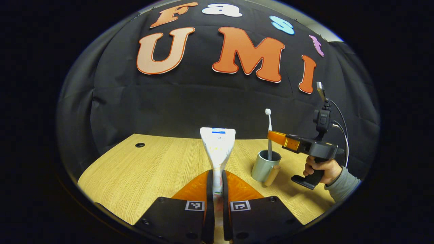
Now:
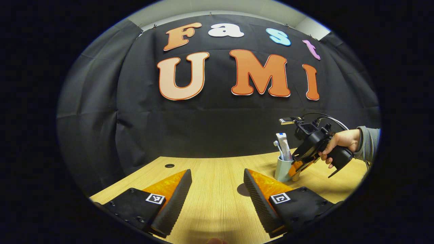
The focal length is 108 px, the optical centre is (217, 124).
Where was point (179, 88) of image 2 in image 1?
[156, 62]
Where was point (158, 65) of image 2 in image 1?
[140, 40]
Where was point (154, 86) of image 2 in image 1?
[132, 61]
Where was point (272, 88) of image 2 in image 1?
[261, 70]
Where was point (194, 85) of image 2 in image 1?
[172, 59]
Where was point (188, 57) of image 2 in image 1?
[171, 32]
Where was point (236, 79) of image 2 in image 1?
[220, 55]
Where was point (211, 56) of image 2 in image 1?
[197, 32]
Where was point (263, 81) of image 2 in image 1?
[252, 62]
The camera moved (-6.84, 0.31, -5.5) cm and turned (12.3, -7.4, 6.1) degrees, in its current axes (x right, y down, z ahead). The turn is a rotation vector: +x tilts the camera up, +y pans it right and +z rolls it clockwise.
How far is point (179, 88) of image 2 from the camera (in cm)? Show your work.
In image 1: (156, 62)
Lens distortion: too large to triangulate
Estimated depth ≈ 57.9 cm
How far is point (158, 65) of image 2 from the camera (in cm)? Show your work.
In image 1: (140, 40)
Lens distortion: too large to triangulate
Estimated depth ≈ 53.6 cm
